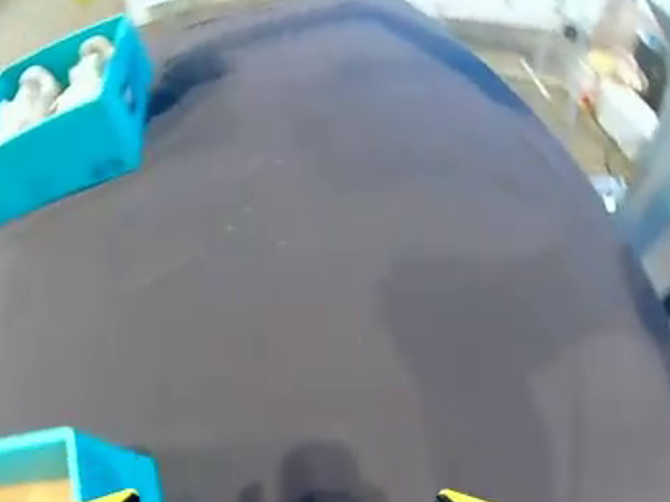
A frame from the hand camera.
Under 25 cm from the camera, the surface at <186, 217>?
Nope
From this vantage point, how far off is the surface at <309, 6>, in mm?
Approx. 883 mm
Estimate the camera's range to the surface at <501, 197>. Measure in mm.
Approx. 508 mm
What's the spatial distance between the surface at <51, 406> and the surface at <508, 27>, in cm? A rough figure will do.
Approx. 347 cm
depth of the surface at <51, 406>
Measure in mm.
Approx. 337 mm
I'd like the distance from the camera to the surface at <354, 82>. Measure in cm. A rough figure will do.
Approx. 66 cm
